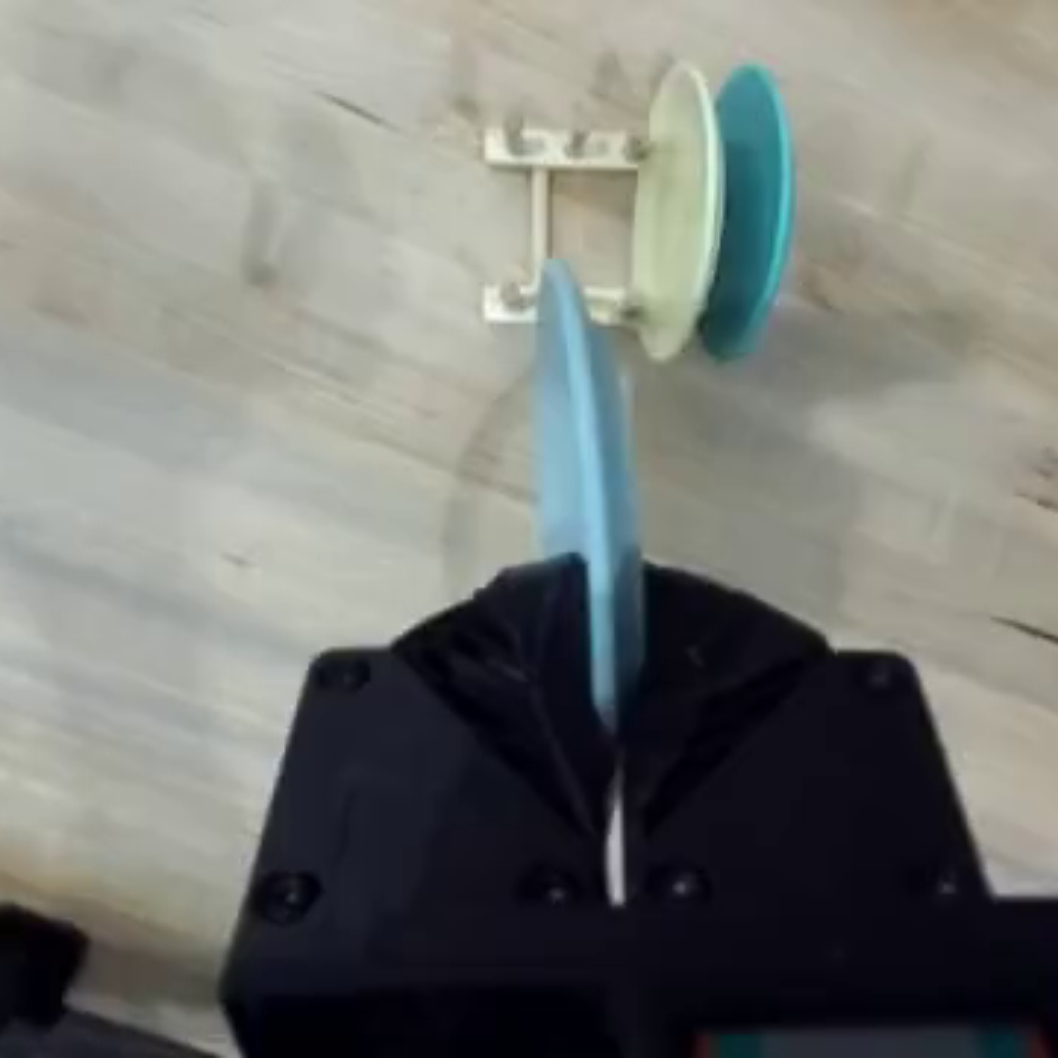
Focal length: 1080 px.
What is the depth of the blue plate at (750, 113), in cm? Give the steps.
True span ≈ 10.5 cm
Edges: (740, 358), (762, 68)
Span in the image = √((762 - 740)² + (358 - 68)²) = 291 px
Distance from the camera = focal length × true span / span in the image = 1080 × 10.5 / 291 = 39.0 cm
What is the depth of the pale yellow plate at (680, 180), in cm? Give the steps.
True span ≈ 10.8 cm
Edges: (664, 360), (691, 68)
Span in the image = √((691 - 664)² + (360 - 68)²) = 293 px
Distance from the camera = focal length × true span / span in the image = 1080 × 10.8 / 293 = 39.8 cm
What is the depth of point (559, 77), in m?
0.479
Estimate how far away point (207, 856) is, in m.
0.518
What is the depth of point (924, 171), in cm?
49.5
